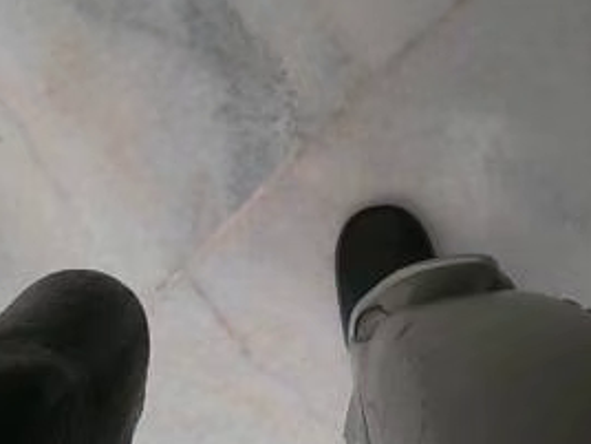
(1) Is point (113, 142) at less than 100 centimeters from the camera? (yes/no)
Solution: Yes
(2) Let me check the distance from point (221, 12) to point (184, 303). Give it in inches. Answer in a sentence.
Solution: The direct distance between point (221, 12) and point (184, 303) works out to 7.6 inches.
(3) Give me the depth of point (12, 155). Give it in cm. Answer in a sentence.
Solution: From where the picture was taken, point (12, 155) is about 60.6 centimeters away.
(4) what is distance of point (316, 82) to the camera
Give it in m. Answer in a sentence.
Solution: Measured from the camera, point (316, 82) is 0.582 meters away.
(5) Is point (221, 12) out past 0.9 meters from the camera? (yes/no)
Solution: No
